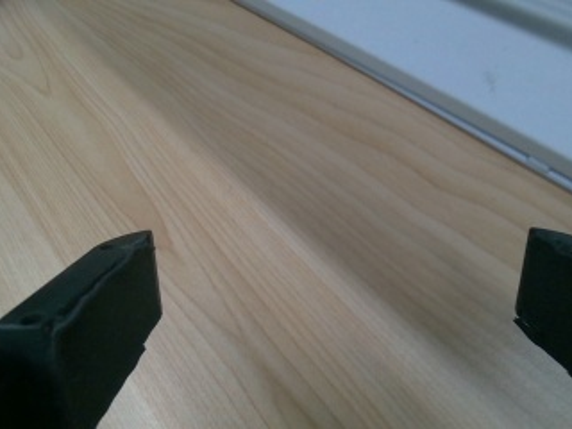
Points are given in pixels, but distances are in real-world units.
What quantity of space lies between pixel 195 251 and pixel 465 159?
0.132 meters

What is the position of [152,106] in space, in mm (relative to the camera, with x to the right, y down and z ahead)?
(-75, -61, 222)

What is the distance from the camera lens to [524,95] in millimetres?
188

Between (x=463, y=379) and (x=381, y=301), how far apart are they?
3.9cm

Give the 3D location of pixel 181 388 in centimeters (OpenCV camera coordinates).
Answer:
(-3.7, 6.2, 13.9)

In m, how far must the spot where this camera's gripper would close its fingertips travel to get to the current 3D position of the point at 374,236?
0.059

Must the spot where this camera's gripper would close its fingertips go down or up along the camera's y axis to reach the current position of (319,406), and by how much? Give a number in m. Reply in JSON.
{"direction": "down", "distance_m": 0.059}

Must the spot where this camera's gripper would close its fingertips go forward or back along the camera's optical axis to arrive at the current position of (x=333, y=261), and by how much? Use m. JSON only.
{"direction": "forward", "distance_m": 0.049}

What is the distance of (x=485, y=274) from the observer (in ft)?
0.498

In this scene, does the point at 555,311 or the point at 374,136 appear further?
the point at 374,136

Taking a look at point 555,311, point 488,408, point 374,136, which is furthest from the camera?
point 374,136

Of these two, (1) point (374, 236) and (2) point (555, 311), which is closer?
(2) point (555, 311)

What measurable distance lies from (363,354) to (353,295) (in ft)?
0.074

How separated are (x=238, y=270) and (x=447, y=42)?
172mm

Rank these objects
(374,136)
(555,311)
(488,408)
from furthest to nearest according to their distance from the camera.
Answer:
(374,136) → (488,408) → (555,311)

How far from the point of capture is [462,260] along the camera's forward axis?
0.512 ft

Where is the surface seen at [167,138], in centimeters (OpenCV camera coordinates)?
(-6.2, -4.0, 20.8)

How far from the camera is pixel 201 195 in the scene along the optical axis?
185 mm

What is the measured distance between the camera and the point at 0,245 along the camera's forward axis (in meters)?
0.180

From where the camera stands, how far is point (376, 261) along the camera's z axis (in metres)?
0.159

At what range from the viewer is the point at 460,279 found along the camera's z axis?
0.152 m

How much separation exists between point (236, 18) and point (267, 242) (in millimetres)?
174

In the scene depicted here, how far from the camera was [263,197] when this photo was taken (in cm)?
18.2

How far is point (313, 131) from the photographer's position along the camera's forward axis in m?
0.201

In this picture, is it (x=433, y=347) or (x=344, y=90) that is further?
(x=344, y=90)

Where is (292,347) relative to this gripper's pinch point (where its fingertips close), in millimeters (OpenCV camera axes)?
(-11, 43, 32)
